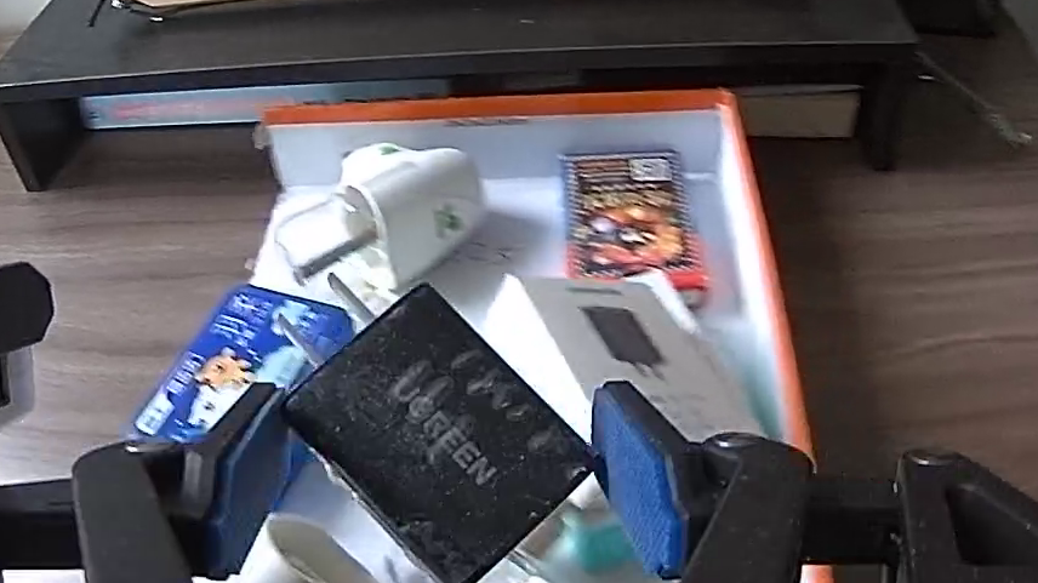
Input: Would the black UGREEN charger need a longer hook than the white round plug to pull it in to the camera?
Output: no
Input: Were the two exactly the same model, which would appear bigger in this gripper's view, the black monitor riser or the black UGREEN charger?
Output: the black UGREEN charger
